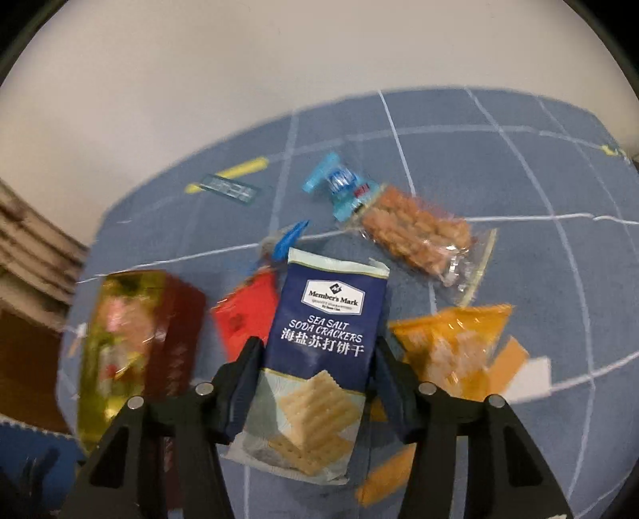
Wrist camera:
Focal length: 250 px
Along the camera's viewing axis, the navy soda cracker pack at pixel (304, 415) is 3.7 inches out.
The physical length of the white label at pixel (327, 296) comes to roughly 1.2 inches.
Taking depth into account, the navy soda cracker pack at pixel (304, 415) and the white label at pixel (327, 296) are 2.3 inches apart.
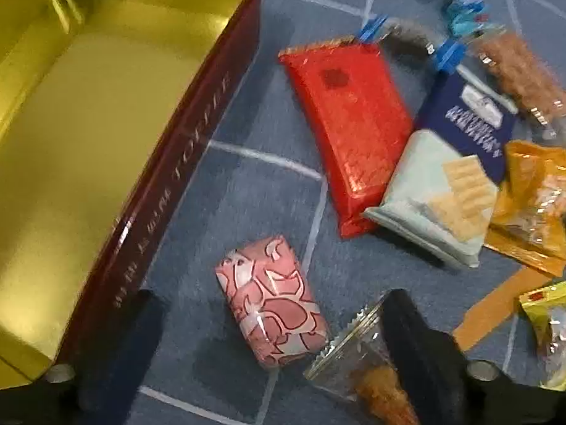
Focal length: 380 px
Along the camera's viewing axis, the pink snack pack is 5.8 inches out.
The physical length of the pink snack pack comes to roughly 2.0 inches.
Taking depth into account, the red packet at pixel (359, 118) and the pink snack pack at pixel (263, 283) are 3.8 inches apart.
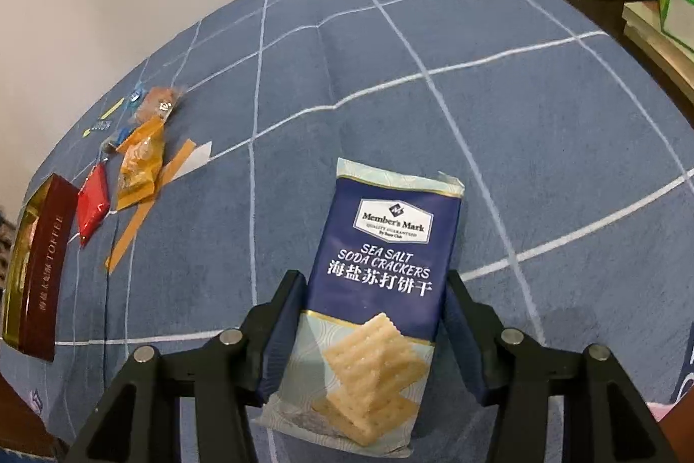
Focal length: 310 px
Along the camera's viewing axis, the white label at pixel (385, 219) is 4.8 inches out.
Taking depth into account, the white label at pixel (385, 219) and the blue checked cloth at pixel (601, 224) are 4.0 inches apart.
